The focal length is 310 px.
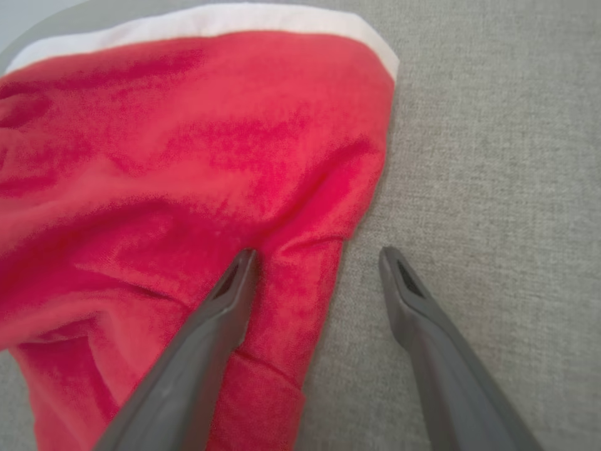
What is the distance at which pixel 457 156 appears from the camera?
0.110m

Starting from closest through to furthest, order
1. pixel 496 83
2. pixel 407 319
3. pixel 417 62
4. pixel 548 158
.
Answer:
pixel 407 319 < pixel 548 158 < pixel 496 83 < pixel 417 62

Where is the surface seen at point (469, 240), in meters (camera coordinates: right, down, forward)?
(0.055, 0.005, 0.095)

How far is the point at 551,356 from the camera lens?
7.4 cm

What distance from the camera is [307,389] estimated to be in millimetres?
96

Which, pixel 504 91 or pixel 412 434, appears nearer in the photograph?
pixel 412 434

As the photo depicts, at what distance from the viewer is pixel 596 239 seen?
8.2 cm

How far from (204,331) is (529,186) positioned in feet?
0.356

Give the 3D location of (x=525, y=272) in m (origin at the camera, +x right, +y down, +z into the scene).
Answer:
(0.067, 0.014, 0.085)

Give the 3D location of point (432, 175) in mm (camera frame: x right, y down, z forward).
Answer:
(48, -18, 110)

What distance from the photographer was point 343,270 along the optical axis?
0.110 metres

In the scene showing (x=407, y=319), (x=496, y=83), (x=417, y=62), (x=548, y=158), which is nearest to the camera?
(x=407, y=319)

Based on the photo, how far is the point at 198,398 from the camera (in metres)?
0.063

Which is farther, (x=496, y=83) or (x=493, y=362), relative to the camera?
(x=496, y=83)

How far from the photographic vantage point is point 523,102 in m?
0.110

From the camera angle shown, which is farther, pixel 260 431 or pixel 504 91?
pixel 504 91

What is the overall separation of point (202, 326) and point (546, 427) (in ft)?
0.304

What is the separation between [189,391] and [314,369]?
47mm

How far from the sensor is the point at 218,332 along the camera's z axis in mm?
77

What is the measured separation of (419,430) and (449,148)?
0.095 meters

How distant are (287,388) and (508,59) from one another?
15.2 centimetres

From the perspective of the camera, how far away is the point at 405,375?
8.6 cm
